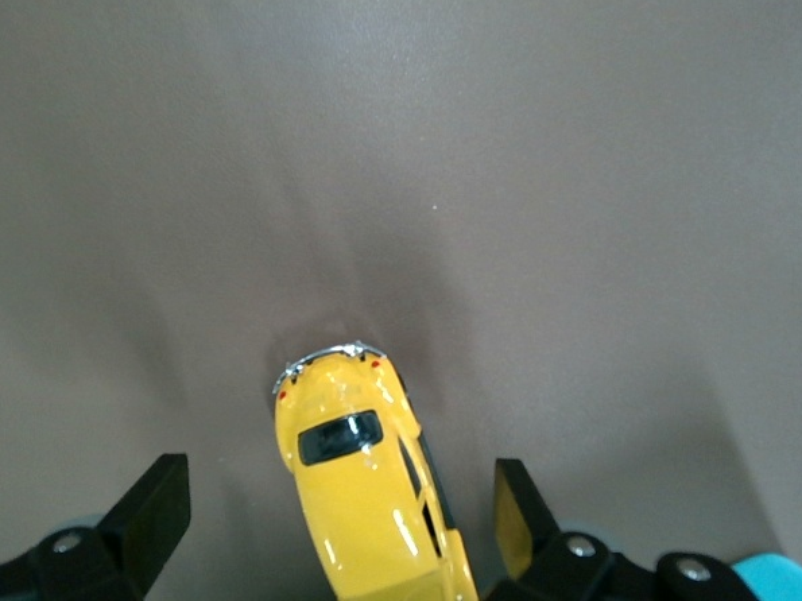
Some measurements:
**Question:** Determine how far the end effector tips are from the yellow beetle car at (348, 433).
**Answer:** It measures 0.016 metres.

